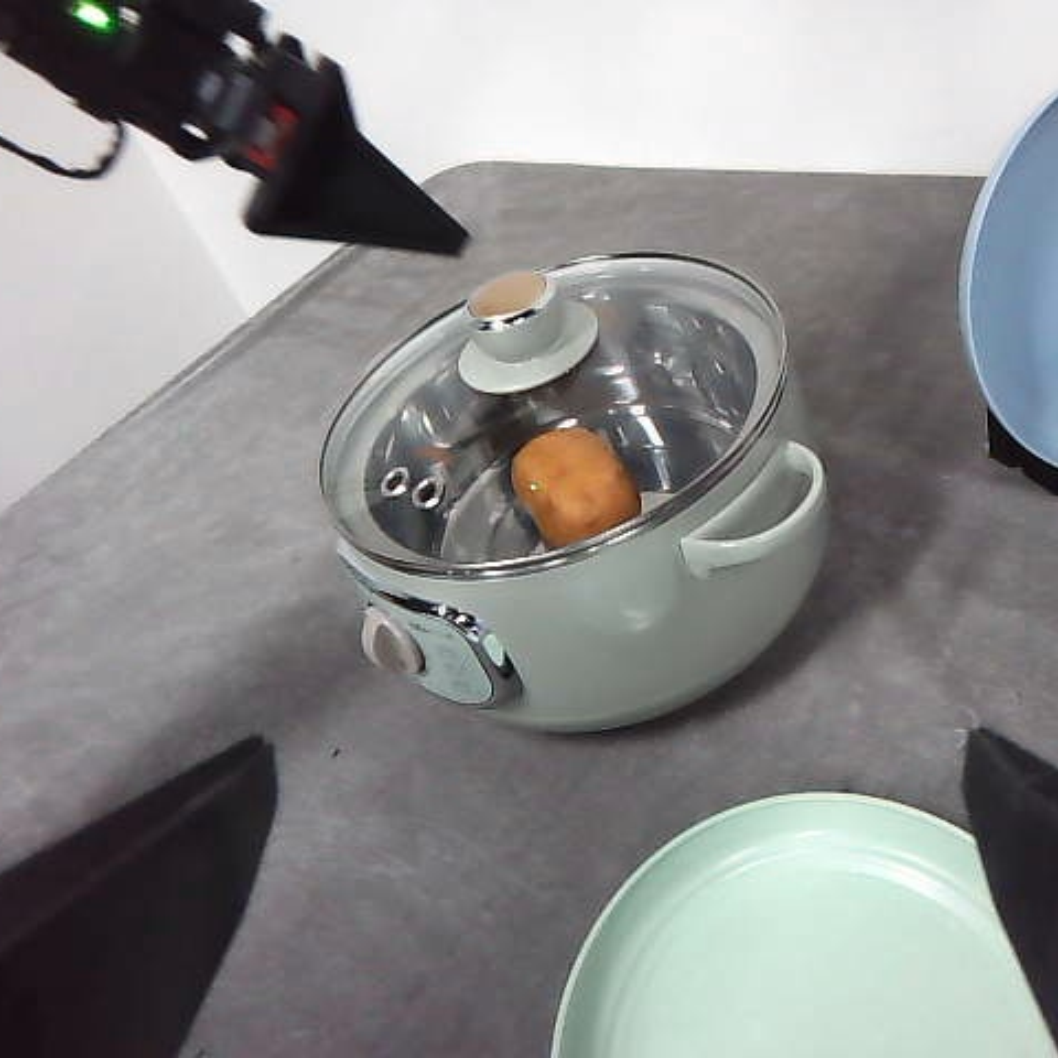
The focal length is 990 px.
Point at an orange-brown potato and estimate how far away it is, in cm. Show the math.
Location: (574, 486)
Edge pixels: (525, 507), (618, 460)
Size in the image = √((618 − 525)² + (507 − 460)²) = 104 px
Real size ≈ 5.5 cm
Distance from the camera = focal length × real size ÷ size in the image = 990 × 5.5 ÷ 104 = 52.4 cm
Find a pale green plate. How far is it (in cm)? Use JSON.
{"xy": [810, 924], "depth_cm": 40.4}
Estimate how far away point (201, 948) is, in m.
0.095
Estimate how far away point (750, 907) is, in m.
0.414
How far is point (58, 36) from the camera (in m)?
0.336
